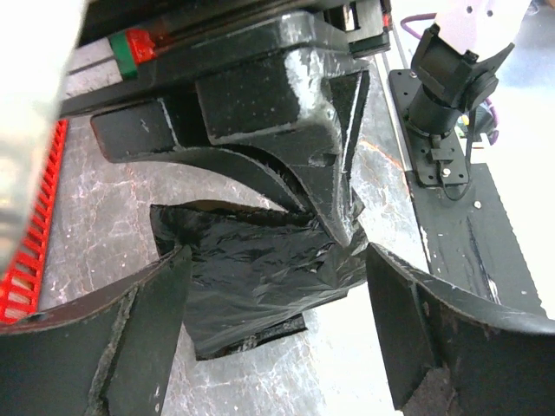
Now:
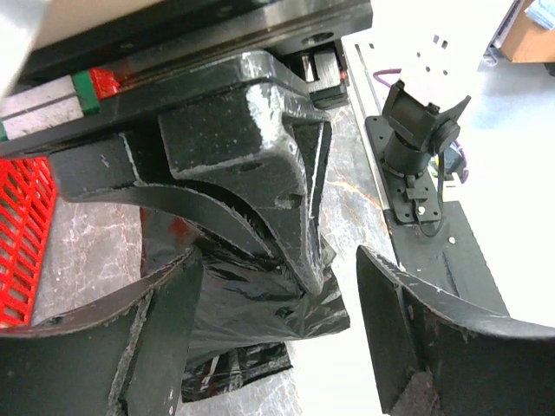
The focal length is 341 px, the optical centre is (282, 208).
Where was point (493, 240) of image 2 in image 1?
[522, 206]
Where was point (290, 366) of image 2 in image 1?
[304, 328]
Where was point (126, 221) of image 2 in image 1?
[135, 178]
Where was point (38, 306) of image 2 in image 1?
[50, 262]
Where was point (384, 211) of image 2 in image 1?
[406, 172]
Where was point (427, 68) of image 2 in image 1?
[469, 9]
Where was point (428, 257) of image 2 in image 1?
[451, 222]
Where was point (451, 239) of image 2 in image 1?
[476, 204]
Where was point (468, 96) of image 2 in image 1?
[511, 44]
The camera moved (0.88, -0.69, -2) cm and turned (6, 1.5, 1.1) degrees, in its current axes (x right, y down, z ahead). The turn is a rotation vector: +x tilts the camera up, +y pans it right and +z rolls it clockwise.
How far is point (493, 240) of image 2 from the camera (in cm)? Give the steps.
Match in image 1: (522, 206)
Lens distortion: small
Without the rotation = (522, 206) rotated by (-6, -1.5, -1.1) degrees = (510, 237)
Shift in x = 510 - 493 = 17 px
Pixels from centre = 510 - 282 = 228 px
Depth = (focal length * move right - pixels from centre * move ahead) / shift = (341 * 0.88 - 228 * (-2)) / 17 = (300.08 - (-456)) / 17 = 756.08 / 17 = 44.5 cm
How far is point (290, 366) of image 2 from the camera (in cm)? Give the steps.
Match in image 1: (304, 328)
Lens distortion: small
Without the rotation = (304, 328) rotated by (-6, -1.5, -1.1) degrees = (299, 369)
Shift in x = 299 - 290 = 9 px, too small to triangulate
Depth by eye ≈ 35.7 cm
